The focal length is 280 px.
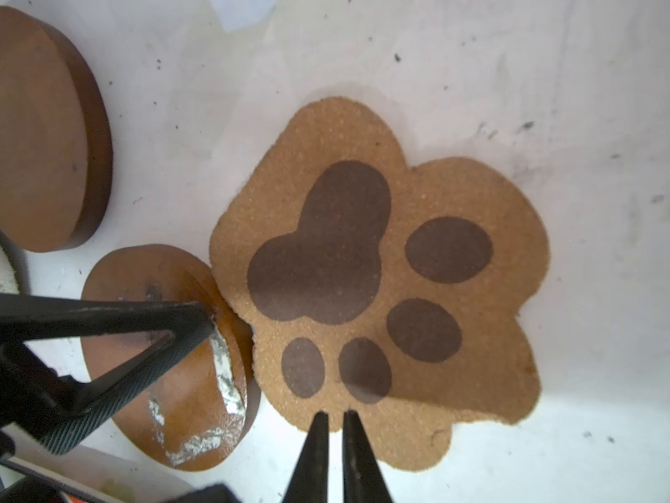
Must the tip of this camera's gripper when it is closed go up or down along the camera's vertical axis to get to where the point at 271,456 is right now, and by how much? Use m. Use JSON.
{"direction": "down", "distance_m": 0.039}

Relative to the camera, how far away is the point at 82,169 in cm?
13.3

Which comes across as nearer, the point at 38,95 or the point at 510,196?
the point at 510,196

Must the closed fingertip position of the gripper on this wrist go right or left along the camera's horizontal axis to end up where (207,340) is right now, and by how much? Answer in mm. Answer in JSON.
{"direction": "left", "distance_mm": 54}

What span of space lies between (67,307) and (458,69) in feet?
0.479

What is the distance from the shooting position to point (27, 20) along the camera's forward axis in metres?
0.131

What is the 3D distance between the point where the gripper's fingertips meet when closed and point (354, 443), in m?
0.021

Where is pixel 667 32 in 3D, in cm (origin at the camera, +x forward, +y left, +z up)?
(7.1, -8.1, 5.0)

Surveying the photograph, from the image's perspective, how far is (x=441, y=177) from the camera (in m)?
0.089

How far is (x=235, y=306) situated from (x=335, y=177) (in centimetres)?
6.6

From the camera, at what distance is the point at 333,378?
0.356 feet

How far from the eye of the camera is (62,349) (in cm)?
18.0

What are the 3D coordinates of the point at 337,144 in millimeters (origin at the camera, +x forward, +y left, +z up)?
(99, -1, 34)

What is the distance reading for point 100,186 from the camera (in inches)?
5.49

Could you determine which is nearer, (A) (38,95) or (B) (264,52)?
(B) (264,52)

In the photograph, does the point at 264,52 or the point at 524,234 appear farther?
the point at 264,52

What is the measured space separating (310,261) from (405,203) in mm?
39

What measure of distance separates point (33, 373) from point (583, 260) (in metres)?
0.183

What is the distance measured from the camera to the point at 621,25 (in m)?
0.074

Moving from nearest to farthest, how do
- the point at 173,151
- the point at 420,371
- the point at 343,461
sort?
1. the point at 343,461
2. the point at 420,371
3. the point at 173,151

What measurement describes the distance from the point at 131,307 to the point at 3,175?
132 mm

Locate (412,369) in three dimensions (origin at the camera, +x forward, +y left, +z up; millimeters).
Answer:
(97, -27, -39)

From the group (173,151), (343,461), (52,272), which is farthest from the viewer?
(52,272)

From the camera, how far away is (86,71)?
0.442ft

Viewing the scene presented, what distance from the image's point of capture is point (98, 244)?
153 mm

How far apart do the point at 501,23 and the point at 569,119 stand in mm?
31

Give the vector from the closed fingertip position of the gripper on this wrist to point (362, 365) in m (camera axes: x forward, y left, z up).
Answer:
(0.012, -0.011, 0.015)
